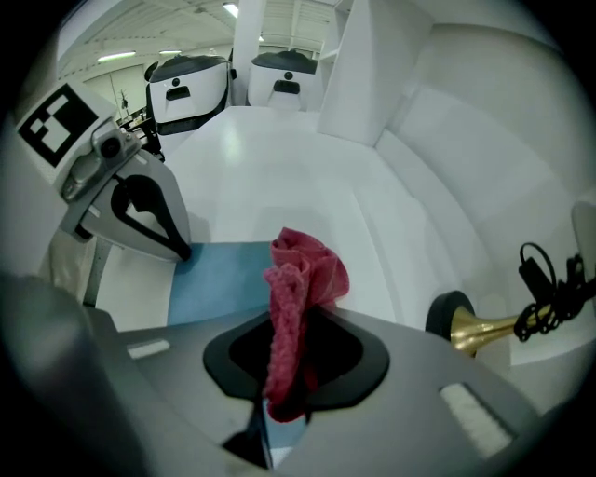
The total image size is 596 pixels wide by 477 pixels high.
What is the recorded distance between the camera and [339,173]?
277 millimetres

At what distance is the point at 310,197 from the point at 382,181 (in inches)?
8.33

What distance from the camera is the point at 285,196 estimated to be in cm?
21.2

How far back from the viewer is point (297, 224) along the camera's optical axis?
0.188 meters

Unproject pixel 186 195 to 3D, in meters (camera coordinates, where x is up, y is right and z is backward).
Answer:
(0.060, -0.175, -0.178)

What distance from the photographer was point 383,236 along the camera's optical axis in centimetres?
19.6

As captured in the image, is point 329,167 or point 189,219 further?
point 329,167

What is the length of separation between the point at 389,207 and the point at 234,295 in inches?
11.18

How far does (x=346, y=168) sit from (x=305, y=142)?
0.136 m

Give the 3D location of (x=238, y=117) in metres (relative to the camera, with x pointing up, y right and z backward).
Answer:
(0.404, -0.213, -0.383)

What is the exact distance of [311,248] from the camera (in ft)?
0.369

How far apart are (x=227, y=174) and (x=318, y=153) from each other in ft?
0.709

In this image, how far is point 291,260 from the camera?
104 mm

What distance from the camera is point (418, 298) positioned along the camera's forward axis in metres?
0.146

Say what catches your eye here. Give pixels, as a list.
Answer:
- black cable (545, 289)
- cloth (306, 271)

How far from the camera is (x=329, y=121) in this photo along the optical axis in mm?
362

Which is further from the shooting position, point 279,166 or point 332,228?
point 279,166

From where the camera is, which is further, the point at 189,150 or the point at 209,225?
the point at 189,150
